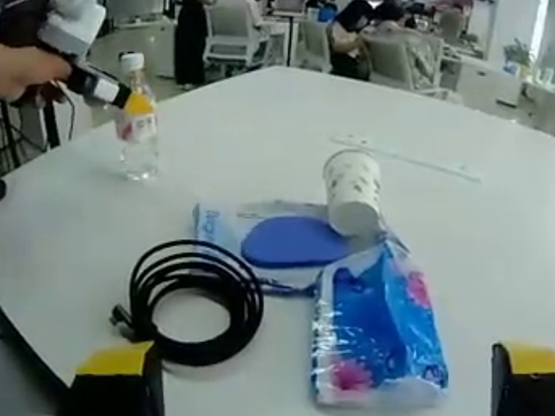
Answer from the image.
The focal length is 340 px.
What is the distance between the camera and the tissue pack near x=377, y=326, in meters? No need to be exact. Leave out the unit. 0.25
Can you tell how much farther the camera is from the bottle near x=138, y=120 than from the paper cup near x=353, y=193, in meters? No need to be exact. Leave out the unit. 0.08
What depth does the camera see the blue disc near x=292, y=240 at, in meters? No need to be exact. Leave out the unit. 0.36
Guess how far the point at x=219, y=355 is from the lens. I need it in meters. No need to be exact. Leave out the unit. 0.24
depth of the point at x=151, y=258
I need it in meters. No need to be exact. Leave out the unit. 0.34
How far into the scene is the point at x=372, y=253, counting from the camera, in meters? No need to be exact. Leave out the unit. 0.30
